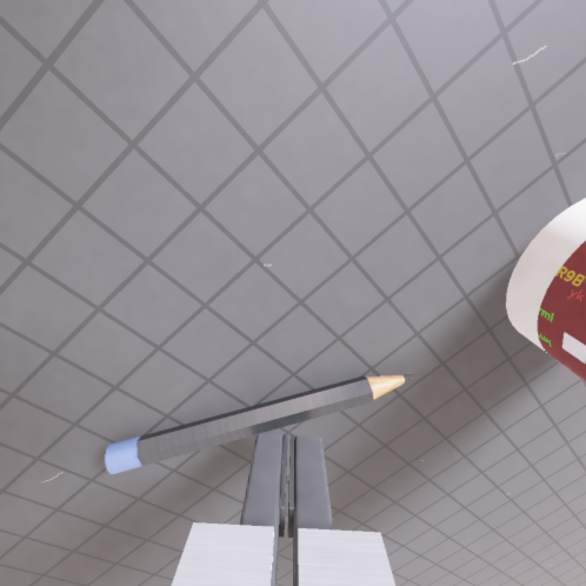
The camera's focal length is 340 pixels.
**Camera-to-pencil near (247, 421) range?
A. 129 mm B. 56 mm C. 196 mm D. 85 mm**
A

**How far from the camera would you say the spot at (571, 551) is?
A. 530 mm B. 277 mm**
B

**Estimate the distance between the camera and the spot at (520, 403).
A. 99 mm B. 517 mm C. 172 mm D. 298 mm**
C

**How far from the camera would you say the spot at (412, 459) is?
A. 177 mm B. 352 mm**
A

